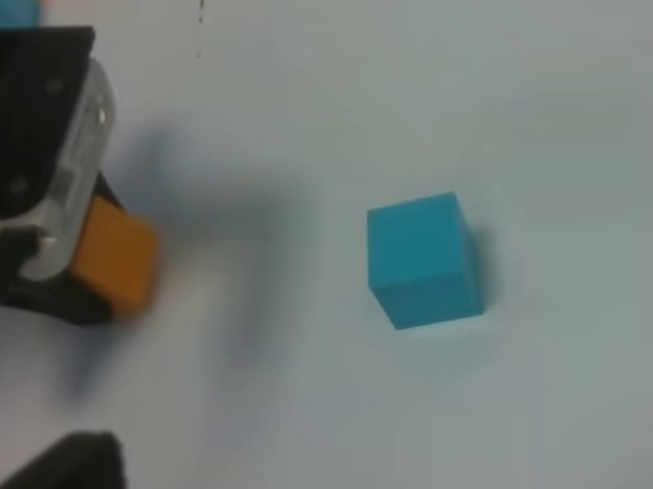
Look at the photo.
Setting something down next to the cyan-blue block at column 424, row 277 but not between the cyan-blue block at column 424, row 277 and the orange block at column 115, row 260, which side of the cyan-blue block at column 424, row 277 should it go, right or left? right
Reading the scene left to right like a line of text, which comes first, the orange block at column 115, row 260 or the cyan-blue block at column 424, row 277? the orange block
